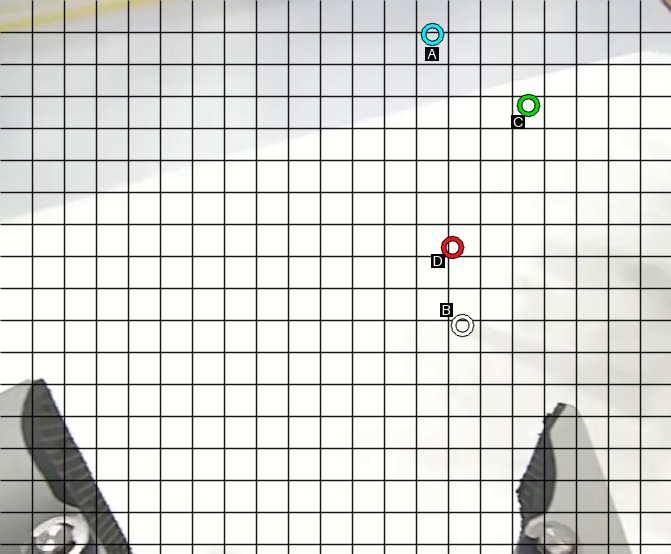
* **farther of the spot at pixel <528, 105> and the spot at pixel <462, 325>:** spot at pixel <528, 105>
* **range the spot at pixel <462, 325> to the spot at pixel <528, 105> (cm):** 33.5
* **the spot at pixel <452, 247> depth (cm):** 41.8
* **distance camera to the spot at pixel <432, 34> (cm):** 257.5
